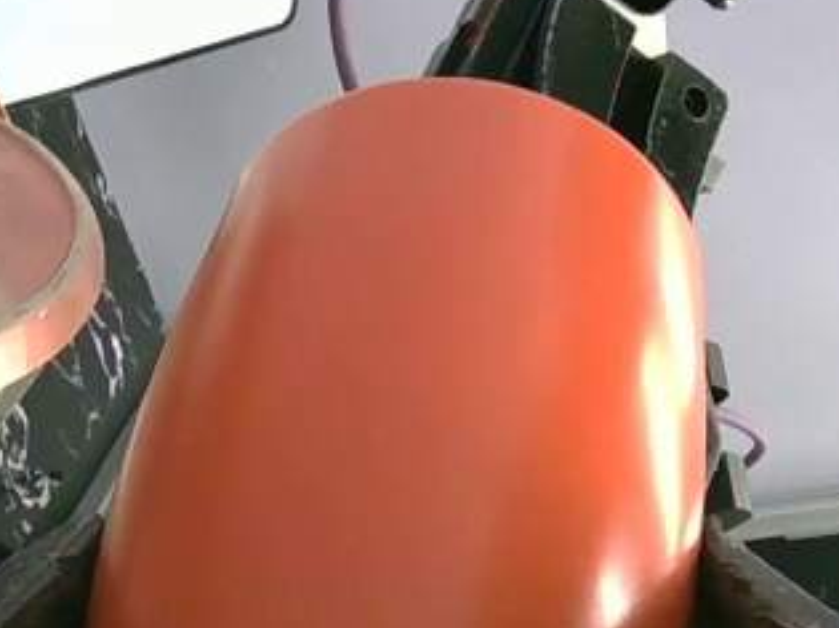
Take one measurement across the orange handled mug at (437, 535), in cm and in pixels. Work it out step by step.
True size ≈ 6.8 cm
Edge pixels: (120, 480), (690, 580)
Size in the image = sqrt((690 - 120)^2 + (580 - 480)^2) = 579 px
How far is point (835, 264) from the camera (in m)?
0.90
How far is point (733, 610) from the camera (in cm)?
11.3
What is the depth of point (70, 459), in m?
0.73
